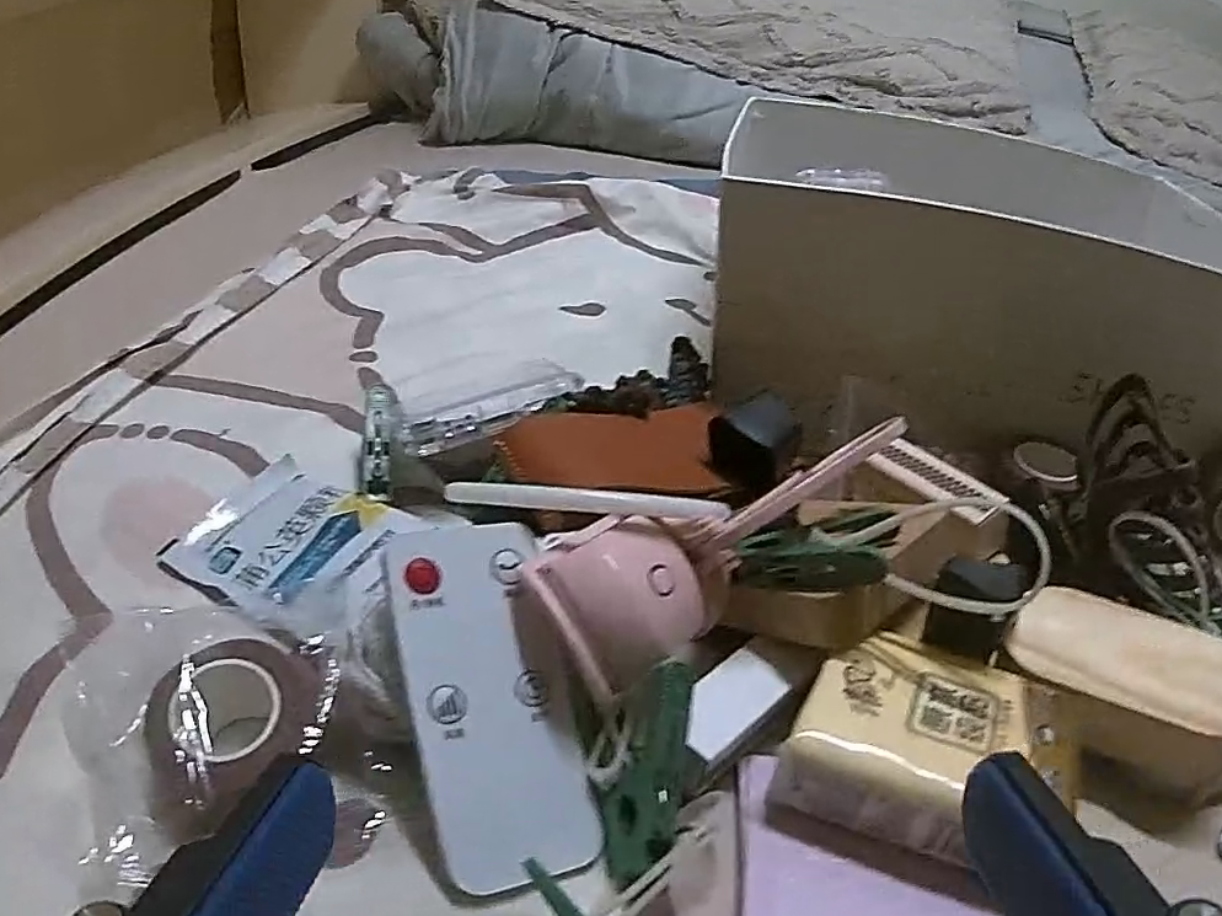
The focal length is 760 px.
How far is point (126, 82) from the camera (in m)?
0.631
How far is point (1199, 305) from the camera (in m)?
0.222
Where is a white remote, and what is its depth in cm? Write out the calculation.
Location: (481, 655)
Edge pixels: (452, 526), (525, 859)
Apparent size = √((525 - 452)² + (859 - 526)²) = 341 px
True size ≈ 7.7 cm
Depth = focal length · true size / apparent size = 760 · 7.7 / 341 = 17.2 cm
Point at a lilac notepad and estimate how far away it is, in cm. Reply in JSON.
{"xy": [836, 910], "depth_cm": 14.9}
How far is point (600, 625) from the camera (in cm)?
16.5
